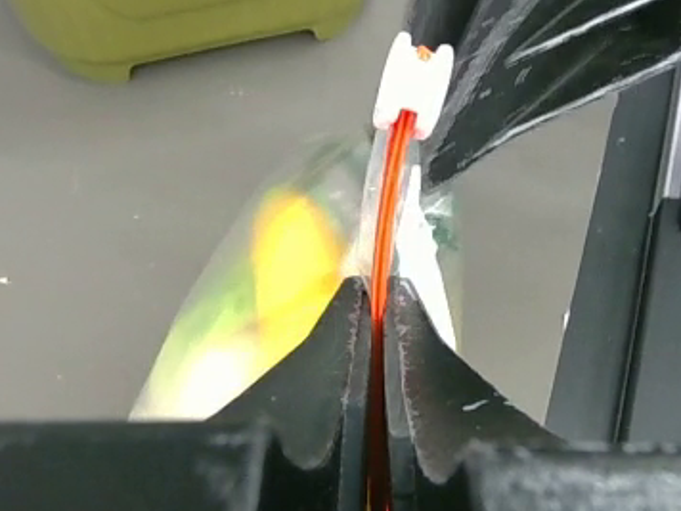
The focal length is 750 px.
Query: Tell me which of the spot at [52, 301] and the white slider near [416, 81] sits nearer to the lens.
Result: white slider near [416, 81]
